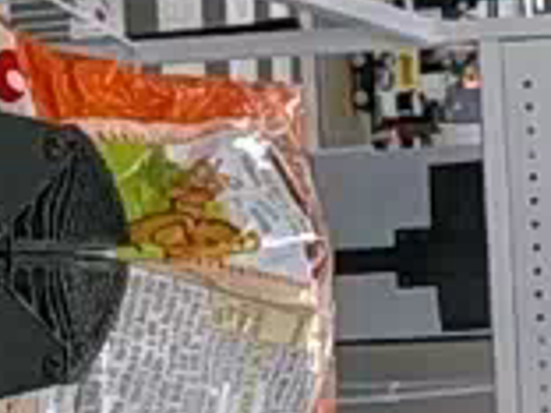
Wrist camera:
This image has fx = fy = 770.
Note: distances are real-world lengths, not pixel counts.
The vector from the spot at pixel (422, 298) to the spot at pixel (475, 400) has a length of 0.32 meters.
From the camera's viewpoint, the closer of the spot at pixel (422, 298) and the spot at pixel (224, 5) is the spot at pixel (422, 298).
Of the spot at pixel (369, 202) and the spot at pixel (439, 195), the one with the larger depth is the spot at pixel (369, 202).
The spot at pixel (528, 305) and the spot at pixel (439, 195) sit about 0.96 meters from each other.
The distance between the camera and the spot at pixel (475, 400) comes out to 2.05 meters.
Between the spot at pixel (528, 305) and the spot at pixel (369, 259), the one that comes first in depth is the spot at pixel (528, 305).
